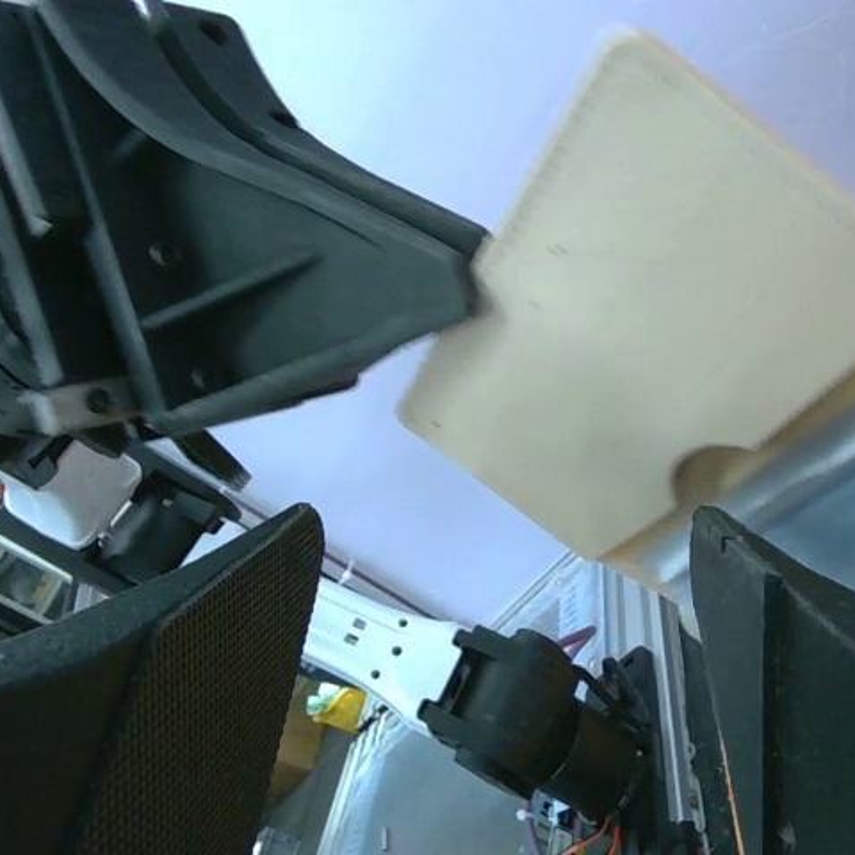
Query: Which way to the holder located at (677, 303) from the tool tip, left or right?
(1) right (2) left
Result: 1
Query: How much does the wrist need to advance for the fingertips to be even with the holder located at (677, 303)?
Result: 0.6 in
